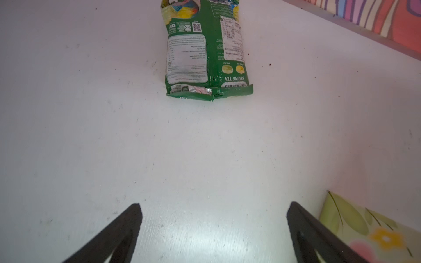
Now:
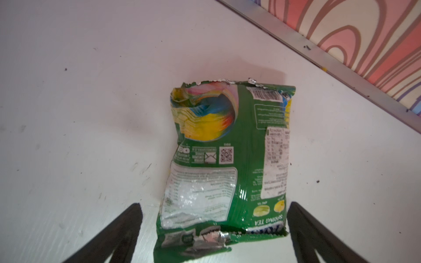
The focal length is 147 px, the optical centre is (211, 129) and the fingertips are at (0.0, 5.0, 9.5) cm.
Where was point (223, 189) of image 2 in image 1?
[199, 52]
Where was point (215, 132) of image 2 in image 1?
[188, 15]
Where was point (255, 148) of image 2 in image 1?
[215, 27]
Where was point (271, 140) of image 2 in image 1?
[224, 24]
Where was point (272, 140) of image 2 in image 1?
[225, 24]
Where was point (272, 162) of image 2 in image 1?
[227, 37]
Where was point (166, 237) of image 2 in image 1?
[171, 88]
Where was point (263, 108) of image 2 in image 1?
[216, 6]
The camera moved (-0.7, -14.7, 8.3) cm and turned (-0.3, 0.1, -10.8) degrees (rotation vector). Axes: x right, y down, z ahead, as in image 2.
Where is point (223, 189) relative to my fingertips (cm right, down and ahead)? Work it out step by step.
Same point in image 1: (199, 52)
Lens distortion: small, but non-square pixels can throw off triangulation
Estimated depth ≈ 11.8 cm
Right of the camera ≈ 1.0 cm
Down from the camera ≈ 4.5 cm
Offset = (right, down, depth) - fingertips = (1.0, 4.5, 11.8) - (0.0, 5.0, 9.5) = (1.0, -0.5, 2.3) cm
Is that point where the fingertips would close? no
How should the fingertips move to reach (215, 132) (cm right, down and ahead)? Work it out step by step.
Same point in image 1: (188, 15)
Lens distortion: small, but non-square pixels can throw off triangulation
Estimated depth ≈ 11.0 cm
Right of the camera = (x - centre x) · depth / focal length = (215 - 211) · 11.0 / 147 = 0.3 cm
Down from the camera = (y - centre y) · depth / focal length = (132 - 129) · 11.0 / 147 = 0.2 cm
Offset = (right, down, depth) - fingertips = (0.3, 0.2, 11.0) - (0.0, 5.0, 9.5) = (0.3, -4.8, 1.5) cm
Is that point where the fingertips would close? no
